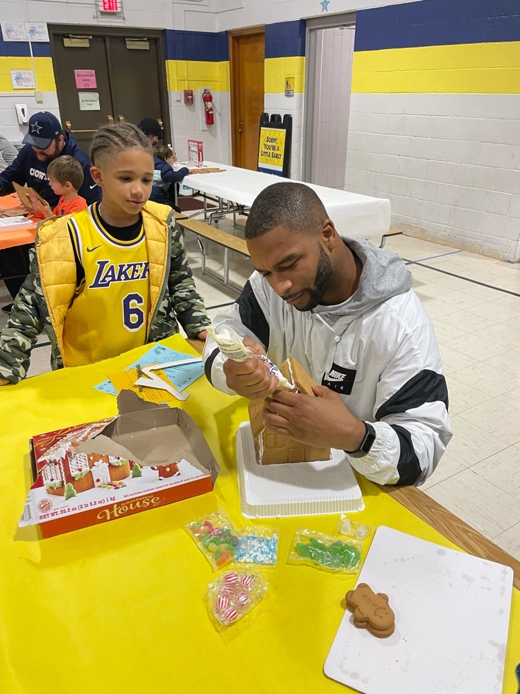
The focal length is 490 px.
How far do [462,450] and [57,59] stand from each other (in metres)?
7.65

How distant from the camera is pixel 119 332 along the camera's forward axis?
1.82 meters

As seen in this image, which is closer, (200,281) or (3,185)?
(3,185)

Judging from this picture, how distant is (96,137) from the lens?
1740 millimetres

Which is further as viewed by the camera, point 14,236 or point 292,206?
point 14,236

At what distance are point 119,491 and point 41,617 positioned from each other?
246mm

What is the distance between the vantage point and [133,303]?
181cm

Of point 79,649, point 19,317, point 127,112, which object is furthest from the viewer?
point 127,112

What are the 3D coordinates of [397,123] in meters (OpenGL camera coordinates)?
(1.57, 2.56, -5.64)

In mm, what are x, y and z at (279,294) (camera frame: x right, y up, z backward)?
(47, 124, -1167)

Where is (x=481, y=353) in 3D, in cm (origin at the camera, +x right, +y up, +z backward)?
(146, -4, -325)

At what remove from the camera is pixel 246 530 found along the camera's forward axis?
971 mm

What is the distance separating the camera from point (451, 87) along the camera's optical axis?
196 inches

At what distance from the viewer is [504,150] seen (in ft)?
15.5

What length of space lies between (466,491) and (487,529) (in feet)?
0.69

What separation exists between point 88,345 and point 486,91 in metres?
4.71

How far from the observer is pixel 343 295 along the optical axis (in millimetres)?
1279

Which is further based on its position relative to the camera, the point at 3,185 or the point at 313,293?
the point at 3,185

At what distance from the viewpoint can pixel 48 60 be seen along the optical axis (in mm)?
6871

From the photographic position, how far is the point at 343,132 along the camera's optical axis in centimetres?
754

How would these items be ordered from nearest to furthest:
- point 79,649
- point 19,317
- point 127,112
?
point 79,649 → point 19,317 → point 127,112

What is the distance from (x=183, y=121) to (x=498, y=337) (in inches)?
269

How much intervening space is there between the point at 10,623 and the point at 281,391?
0.62 metres
